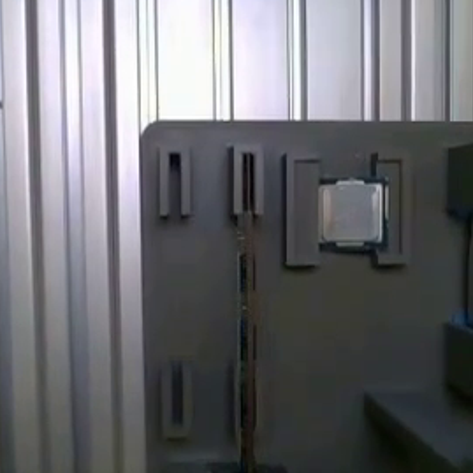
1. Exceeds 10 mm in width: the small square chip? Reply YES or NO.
YES
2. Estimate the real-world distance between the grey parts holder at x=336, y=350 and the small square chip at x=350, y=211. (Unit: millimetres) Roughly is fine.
73
